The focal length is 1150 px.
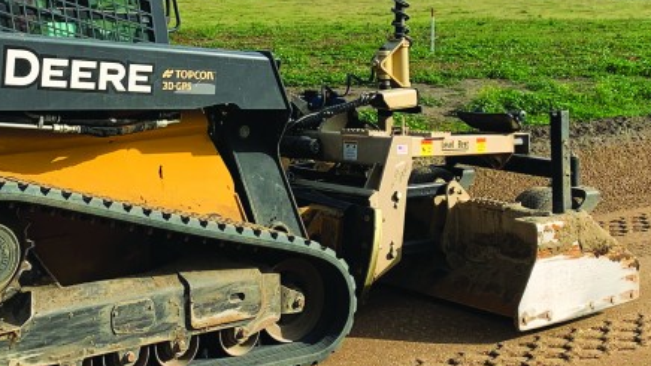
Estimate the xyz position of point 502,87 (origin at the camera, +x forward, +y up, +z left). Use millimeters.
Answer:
(18464, 1524, -2782)

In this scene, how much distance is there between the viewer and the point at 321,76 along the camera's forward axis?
19959 millimetres

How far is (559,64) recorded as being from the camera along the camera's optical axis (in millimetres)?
21456

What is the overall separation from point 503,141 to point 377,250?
138 cm

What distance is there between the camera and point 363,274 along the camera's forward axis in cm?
711

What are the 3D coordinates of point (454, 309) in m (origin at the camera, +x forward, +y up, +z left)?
(7.65, -0.82, -0.83)

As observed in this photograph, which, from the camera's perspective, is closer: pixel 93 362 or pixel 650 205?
pixel 93 362

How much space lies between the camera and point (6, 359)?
5309 mm

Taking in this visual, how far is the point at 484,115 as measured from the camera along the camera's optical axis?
26.7 ft

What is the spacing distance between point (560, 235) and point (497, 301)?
56 cm

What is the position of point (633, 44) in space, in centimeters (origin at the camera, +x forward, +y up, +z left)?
(2633, 313, -687)

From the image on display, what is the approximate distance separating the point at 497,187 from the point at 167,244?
583cm

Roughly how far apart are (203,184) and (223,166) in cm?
17

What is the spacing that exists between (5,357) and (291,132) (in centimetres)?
296

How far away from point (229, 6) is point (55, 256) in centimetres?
4251

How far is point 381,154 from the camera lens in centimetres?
708

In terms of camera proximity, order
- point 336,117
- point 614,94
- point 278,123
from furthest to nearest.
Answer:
1. point 614,94
2. point 336,117
3. point 278,123

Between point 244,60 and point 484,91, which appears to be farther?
point 484,91

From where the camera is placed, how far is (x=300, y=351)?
652cm

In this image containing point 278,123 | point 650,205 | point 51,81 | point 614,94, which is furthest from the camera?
point 614,94

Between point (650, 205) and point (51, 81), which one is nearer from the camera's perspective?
point (51, 81)

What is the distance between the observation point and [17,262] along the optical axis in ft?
17.3

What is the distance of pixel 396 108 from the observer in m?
7.54
